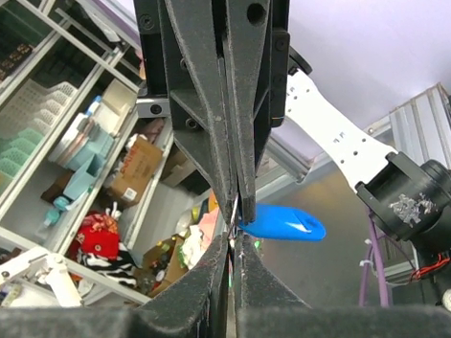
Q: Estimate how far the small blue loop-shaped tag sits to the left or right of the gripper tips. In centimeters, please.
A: right by 1.8
